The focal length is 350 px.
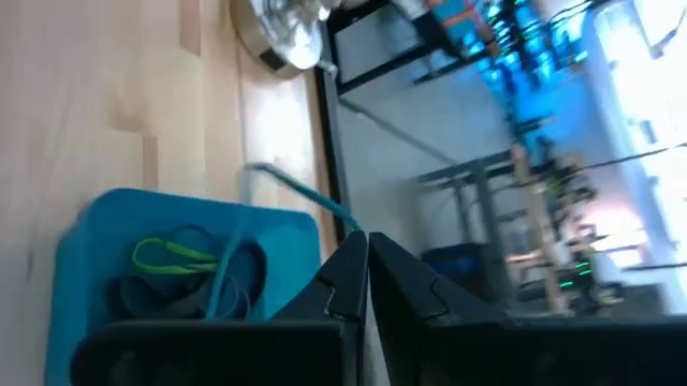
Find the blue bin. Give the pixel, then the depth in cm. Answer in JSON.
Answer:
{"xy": [119, 229], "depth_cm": 24.2}

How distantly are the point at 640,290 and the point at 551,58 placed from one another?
2.309m

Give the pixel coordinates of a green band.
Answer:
(173,255)

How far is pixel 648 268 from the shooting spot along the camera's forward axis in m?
3.003

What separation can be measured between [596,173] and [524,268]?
119.4 cm

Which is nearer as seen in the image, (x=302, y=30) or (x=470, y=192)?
(x=302, y=30)

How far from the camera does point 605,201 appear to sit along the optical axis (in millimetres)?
3180

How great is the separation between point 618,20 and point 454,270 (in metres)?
2.922

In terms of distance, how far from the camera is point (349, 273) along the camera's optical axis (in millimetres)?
75

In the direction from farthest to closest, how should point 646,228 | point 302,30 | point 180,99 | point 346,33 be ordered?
1. point 646,228
2. point 346,33
3. point 302,30
4. point 180,99

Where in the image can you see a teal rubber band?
[295, 191]

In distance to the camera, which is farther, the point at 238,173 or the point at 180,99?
the point at 238,173

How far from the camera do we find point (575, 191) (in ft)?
10.664

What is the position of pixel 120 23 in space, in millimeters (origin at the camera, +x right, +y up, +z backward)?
(-181, 137, -282)

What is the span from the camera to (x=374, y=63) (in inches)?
106.44

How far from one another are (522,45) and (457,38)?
8.625ft

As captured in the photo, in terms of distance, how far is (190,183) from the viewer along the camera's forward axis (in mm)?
300

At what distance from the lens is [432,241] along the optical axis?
2.962m

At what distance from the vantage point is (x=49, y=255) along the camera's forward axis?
0.210 metres

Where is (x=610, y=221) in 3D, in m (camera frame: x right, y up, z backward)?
(2.447, -0.284, -3.157)
